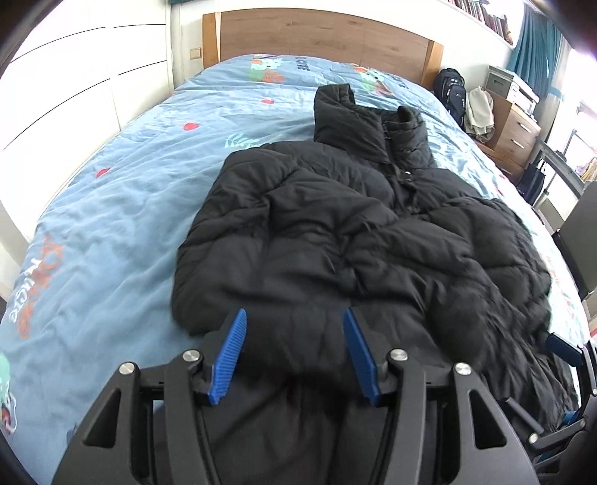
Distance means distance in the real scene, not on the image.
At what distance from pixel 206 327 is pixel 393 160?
386mm

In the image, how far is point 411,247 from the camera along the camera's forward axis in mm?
178

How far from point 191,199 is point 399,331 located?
318mm

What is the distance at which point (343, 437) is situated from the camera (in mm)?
112

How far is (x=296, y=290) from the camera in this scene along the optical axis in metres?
0.168

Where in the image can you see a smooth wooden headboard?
[321,37]

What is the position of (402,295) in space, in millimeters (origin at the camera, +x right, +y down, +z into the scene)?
(80, 33, 158)

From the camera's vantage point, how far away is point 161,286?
0.226 meters

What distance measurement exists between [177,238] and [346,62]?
148.8cm

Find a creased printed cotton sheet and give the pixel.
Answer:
[112, 209]

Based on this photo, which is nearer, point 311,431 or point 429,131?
point 311,431

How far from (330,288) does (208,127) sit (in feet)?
1.786

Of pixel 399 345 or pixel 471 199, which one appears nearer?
pixel 399 345

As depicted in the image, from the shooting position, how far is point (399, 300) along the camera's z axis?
0.157 m

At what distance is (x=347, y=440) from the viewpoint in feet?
0.361

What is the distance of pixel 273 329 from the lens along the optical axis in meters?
0.154

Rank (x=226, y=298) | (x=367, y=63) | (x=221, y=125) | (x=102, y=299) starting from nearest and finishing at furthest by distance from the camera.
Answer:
1. (x=226, y=298)
2. (x=102, y=299)
3. (x=221, y=125)
4. (x=367, y=63)

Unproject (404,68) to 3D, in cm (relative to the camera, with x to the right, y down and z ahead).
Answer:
(72.0, -121.3, 102.8)

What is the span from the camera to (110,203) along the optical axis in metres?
0.312
